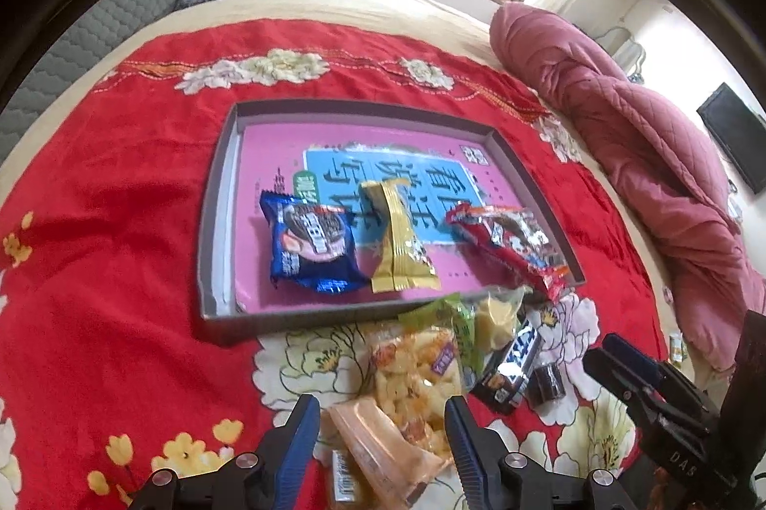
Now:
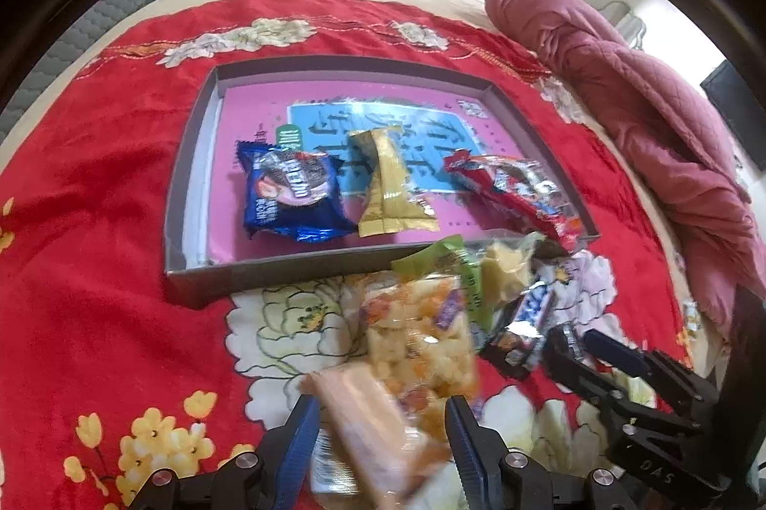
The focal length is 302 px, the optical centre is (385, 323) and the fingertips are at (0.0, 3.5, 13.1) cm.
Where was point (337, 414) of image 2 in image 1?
[349, 438]
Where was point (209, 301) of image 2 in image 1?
[238, 341]
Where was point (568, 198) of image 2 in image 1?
[558, 247]
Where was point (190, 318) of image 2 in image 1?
[220, 355]
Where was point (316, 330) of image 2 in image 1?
[332, 371]
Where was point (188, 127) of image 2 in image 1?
[213, 169]
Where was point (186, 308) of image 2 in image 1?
[215, 346]
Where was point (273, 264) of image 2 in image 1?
[296, 314]
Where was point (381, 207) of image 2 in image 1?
[391, 265]
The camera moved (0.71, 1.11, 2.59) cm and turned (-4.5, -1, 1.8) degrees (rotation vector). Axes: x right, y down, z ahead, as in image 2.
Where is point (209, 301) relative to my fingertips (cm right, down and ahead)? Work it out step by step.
Same point in image 1: (238, 341)
Lens distortion: too large to triangulate
Depth by eye ~ 13.1 cm
Right of the camera ~ -8.7 cm
Down from the camera ~ -1.1 cm
From the fingertips = (right, down, depth) - fingertips = (-8.7, -1.1, 13.1) - (0.0, 3.5, 13.1) = (-8.7, -4.6, 0.0) cm
Between the fingers? no
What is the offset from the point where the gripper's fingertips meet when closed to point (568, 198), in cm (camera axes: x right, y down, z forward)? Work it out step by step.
Same point in image 1: (558, 247)
Lens distortion: too large to triangulate
Depth by eye ~ 22.1 cm
Right of the camera ~ 16.6 cm
Down from the camera ~ -11.4 cm
From the fingertips = (right, down, depth) - fingertips = (16.6, -11.4, 22.1) - (0.0, 3.5, 13.1) = (16.6, -14.9, 9.0) cm
Between the fingers? no
